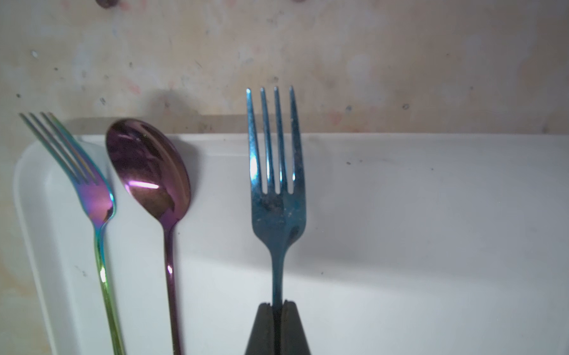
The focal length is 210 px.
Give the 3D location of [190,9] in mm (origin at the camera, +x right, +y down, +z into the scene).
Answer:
(-45, -75, 101)

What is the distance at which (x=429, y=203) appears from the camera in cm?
10.2

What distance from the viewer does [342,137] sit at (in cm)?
10.4

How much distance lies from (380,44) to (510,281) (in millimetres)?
123

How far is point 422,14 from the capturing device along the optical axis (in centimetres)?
9.2

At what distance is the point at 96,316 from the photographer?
5.43 inches

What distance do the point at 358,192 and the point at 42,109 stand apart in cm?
17.8

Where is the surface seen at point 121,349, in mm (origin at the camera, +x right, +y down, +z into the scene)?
(-109, 107, 139)

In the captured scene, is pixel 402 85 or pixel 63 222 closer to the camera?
pixel 402 85

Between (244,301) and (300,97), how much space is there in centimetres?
11.0

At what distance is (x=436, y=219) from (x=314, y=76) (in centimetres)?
8.6

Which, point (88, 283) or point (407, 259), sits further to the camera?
point (88, 283)

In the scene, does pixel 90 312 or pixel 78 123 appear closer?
pixel 78 123

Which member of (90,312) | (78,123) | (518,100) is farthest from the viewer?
(90,312)

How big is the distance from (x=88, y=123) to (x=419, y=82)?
0.562ft

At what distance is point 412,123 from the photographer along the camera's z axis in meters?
0.100

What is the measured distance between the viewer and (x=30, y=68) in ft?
0.374

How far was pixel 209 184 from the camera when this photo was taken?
0.367 ft

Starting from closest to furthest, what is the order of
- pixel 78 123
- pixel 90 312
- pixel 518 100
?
pixel 518 100, pixel 78 123, pixel 90 312

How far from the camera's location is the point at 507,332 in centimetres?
10.9

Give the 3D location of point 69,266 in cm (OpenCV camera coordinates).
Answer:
(-13.7, 5.3, 13.3)

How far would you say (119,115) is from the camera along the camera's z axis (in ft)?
0.374

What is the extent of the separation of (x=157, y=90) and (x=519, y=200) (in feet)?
0.593
